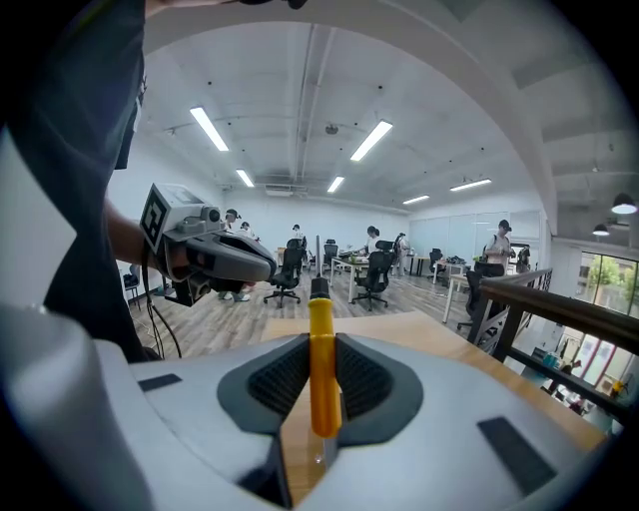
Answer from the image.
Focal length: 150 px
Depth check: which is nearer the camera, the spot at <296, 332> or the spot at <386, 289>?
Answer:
Pretty sure it's the spot at <296, 332>.
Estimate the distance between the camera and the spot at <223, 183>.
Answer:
The depth is 4.49m.
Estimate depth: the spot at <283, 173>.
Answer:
The depth is 4.75m.
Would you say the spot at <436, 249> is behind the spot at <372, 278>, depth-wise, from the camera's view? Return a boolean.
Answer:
true
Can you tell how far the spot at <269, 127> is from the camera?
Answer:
2.53m.
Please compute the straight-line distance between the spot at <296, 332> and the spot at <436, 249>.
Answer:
About 5.91m apart.
